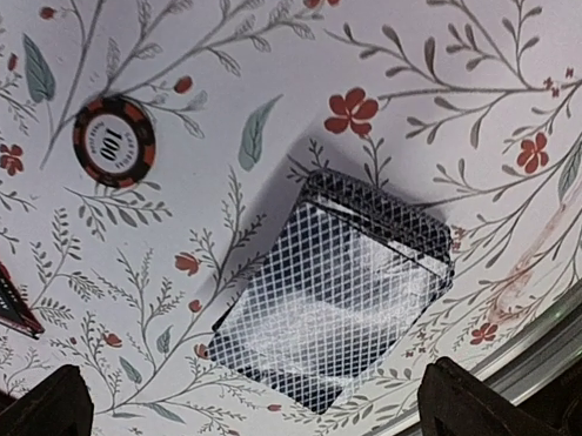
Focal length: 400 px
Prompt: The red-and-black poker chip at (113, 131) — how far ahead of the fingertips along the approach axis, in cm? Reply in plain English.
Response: Looking down the gripper's axis, the fingertips are behind the red-and-black poker chip at (113, 131) by 9.0 centimeters.

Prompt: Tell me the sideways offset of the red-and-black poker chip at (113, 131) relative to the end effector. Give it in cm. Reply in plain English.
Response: The lateral shift required before the jaws line up with the red-and-black poker chip at (113, 131) is 5.7 centimeters to the left.

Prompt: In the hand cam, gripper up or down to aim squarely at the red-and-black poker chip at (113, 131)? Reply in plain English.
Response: To line up on the red-and-black poker chip at (113, 131), the camera view shows the gripper should go up.

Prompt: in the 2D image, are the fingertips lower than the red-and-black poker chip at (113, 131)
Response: Yes.

